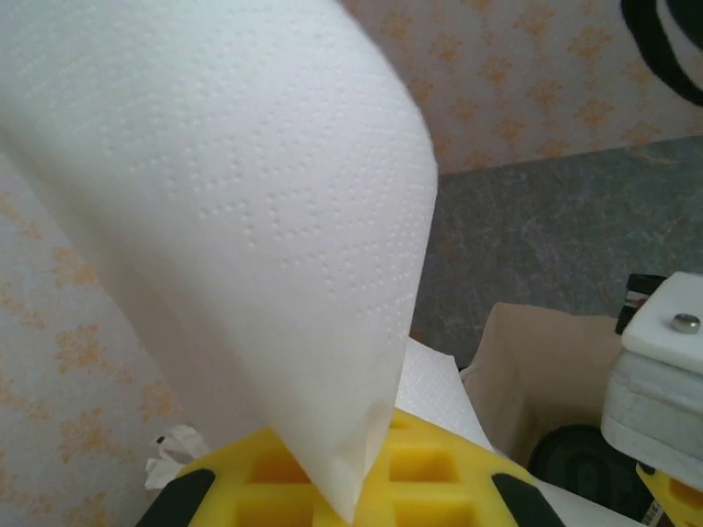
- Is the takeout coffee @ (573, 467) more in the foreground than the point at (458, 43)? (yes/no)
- Yes.
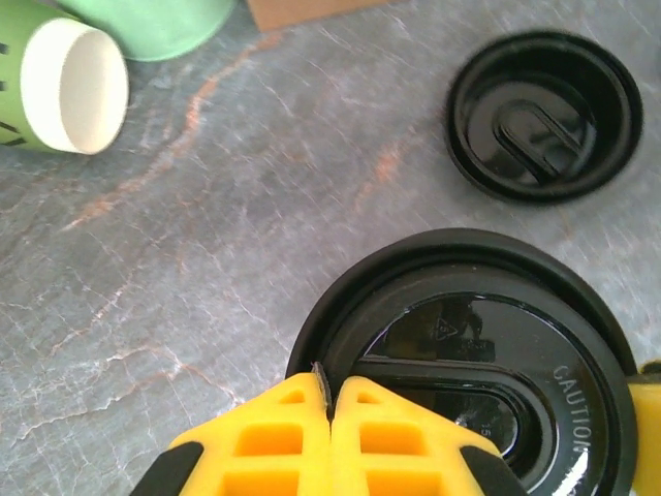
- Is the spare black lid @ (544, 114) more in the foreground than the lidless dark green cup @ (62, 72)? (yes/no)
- No.
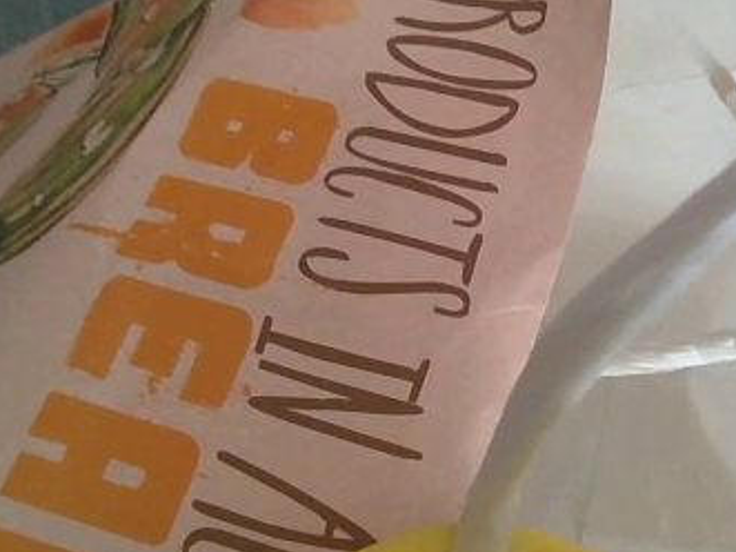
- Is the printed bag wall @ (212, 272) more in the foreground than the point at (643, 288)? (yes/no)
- No.
